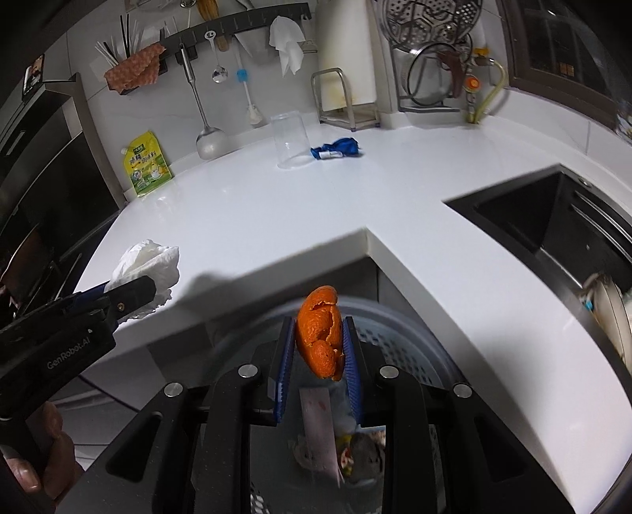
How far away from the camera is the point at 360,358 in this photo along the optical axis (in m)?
0.09

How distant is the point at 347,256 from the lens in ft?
0.78

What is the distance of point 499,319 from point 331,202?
0.21 m

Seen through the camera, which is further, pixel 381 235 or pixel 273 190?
pixel 273 190

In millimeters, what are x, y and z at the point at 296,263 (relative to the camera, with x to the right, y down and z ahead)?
(-20, -5, 224)

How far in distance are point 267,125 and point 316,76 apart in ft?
0.69

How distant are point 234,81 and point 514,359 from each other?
0.79 metres

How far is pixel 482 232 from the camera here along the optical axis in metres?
0.19

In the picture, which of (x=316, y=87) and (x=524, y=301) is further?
(x=316, y=87)

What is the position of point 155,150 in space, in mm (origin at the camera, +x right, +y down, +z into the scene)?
(-474, -350, 529)

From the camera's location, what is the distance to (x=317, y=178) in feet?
1.08

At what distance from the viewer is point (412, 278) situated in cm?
17.5

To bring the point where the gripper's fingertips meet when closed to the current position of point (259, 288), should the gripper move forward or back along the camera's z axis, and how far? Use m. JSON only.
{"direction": "forward", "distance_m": 0.097}

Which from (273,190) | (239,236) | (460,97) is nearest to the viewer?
(239,236)

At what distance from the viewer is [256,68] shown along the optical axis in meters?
0.50

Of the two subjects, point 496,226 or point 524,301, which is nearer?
point 524,301

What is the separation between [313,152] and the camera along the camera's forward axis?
0.38 meters

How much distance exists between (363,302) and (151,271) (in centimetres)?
19.2

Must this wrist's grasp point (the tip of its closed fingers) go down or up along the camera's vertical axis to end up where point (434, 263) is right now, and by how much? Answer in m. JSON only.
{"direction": "up", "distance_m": 0.042}

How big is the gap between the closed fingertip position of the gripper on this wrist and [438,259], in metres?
0.12

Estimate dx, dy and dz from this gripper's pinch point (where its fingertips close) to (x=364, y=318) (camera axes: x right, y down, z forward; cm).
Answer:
(4.7, 1.4, 11.5)

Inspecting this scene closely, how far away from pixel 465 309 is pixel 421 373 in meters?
0.11

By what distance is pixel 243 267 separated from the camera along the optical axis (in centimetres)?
21.7

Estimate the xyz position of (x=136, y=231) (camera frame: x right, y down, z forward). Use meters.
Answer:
(-0.343, -0.072, 0.364)

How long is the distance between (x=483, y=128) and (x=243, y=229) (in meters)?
0.67

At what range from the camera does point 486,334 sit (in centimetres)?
12.4

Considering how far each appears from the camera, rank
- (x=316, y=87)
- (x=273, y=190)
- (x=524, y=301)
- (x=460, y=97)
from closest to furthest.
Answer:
(x=524, y=301), (x=273, y=190), (x=460, y=97), (x=316, y=87)
